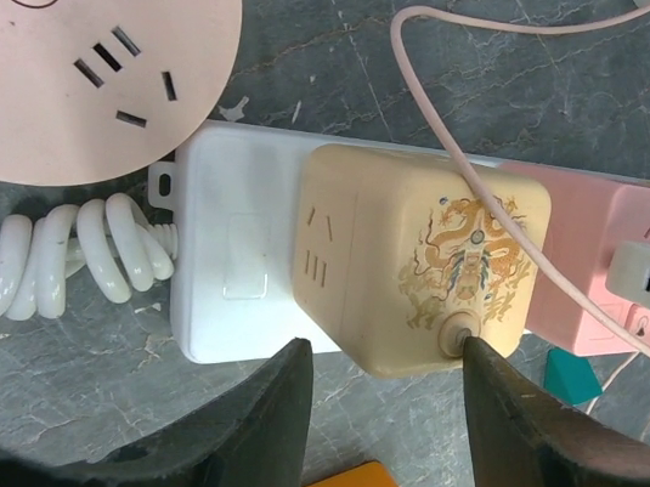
Question: After trading the spots of the beige cube adapter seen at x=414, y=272 and the round pink socket, which way would the beige cube adapter have moved in the picture, right or left?
1) left
2) right
Answer: 1)

Question: Looking from the camera, on which side of the round pink socket would you find the beige cube adapter, right or left?
1) right
2) left
Answer: 1)

Question: Reading the picture as a north-up map, is the beige cube adapter further north than the round pink socket?
1) no
2) yes
Answer: 1)

